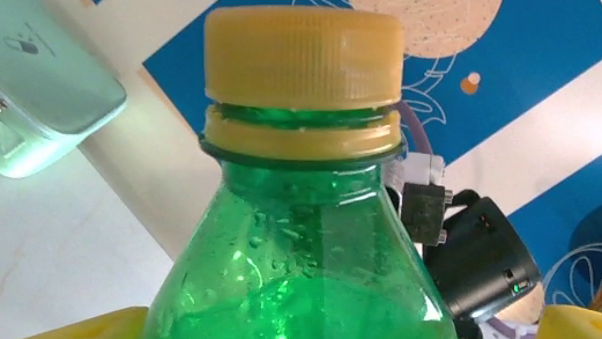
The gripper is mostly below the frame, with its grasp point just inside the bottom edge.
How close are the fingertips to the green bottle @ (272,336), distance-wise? About 2 centimeters.
